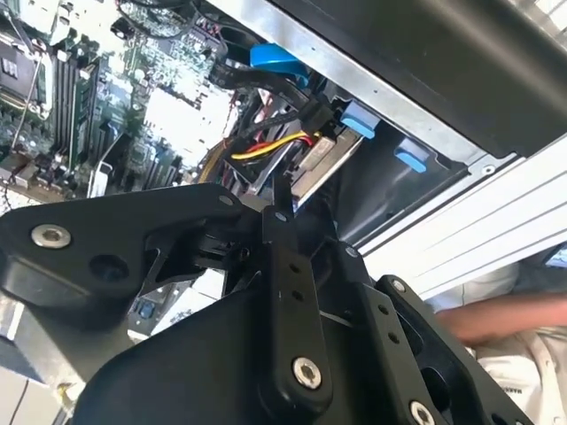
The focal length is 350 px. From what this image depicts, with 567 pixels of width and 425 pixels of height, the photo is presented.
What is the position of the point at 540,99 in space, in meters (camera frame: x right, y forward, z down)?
(0.094, 0.126, -0.041)

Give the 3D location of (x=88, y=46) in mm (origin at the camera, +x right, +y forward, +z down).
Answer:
(-175, 312, -149)

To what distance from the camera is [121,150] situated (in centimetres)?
34.7

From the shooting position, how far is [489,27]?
0.116 metres

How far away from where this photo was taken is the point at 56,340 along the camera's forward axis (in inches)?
2.49

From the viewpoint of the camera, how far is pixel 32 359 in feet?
0.220

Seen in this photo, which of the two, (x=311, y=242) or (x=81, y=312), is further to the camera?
(x=311, y=242)

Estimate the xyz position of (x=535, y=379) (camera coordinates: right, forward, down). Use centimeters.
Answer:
(47.7, 65.5, 31.6)

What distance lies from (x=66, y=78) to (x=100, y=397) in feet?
1.198

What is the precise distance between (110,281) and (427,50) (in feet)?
0.397

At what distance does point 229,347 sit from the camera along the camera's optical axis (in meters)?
0.070

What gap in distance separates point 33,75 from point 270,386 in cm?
41.2

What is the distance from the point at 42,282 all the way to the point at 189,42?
10.99 inches

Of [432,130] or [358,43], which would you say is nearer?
[358,43]

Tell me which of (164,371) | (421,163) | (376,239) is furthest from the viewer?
(376,239)

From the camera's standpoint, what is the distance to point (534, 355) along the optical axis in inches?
26.44

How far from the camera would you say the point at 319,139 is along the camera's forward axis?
0.174 meters

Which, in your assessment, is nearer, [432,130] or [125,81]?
[432,130]

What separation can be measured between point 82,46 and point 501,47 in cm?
33.5

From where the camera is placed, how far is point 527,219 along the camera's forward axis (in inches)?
15.69

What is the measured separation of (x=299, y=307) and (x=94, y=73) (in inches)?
13.38

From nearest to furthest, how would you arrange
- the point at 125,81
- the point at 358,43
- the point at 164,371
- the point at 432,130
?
1. the point at 164,371
2. the point at 358,43
3. the point at 432,130
4. the point at 125,81

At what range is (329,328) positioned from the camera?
0.087 m
